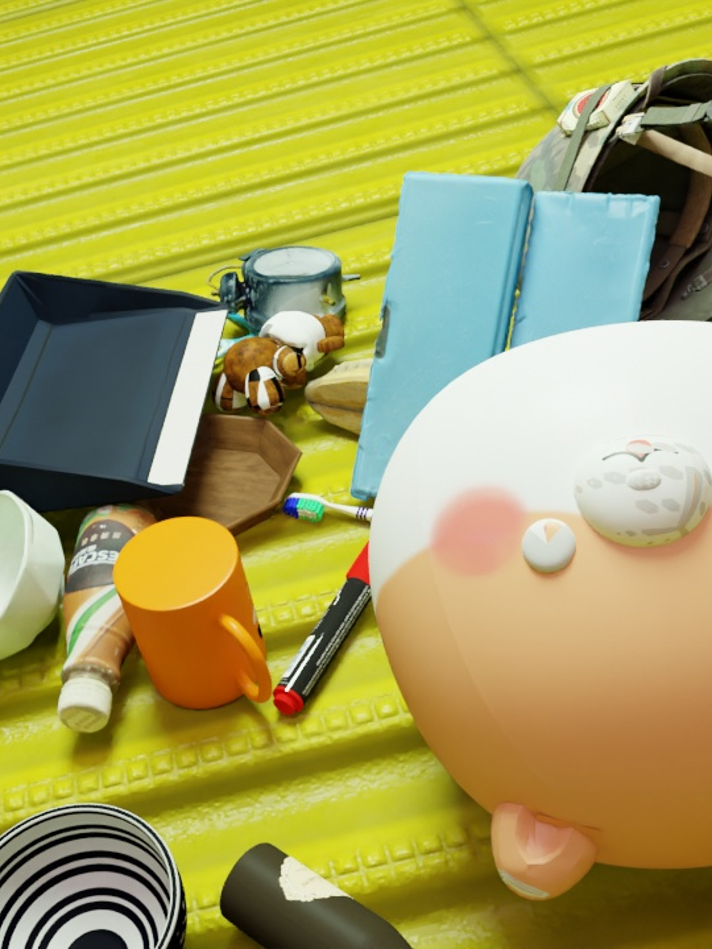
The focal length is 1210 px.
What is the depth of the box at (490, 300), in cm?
82.0
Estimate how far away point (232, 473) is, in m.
0.886
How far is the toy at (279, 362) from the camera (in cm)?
95.9
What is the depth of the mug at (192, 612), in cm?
74.5
